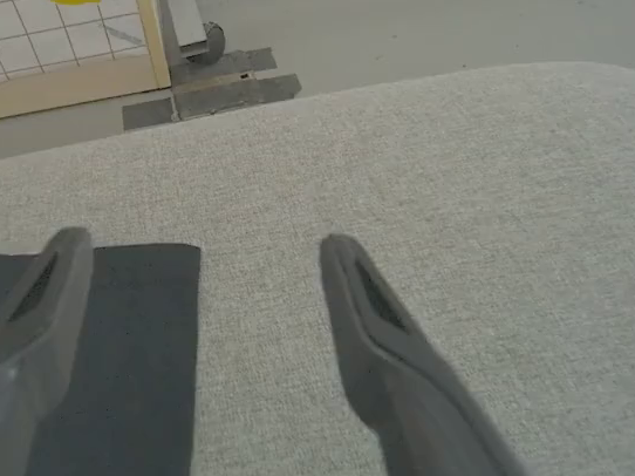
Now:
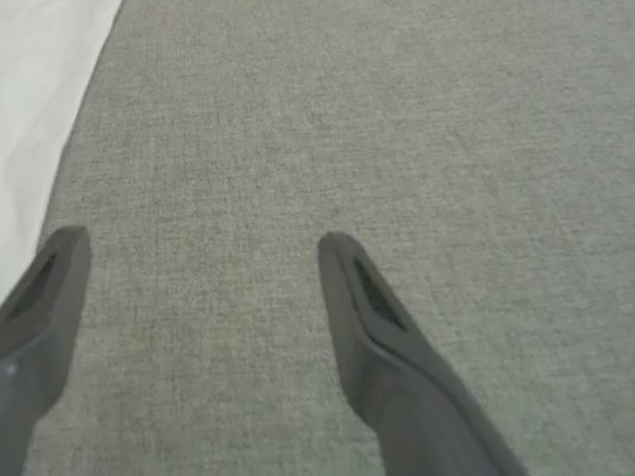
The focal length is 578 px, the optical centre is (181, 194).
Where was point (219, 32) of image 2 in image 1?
hidden
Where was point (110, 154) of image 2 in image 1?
out of view
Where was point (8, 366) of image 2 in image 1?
on the gripper
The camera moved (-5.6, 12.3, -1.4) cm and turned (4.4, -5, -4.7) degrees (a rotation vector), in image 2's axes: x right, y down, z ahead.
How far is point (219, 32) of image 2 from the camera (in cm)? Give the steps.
Match in image 1: hidden, so can't triangulate
Depth ≈ 22.9 cm
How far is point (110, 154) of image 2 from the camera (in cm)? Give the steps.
Match in image 1: out of view, so can't triangulate
Depth ≈ 18.1 cm
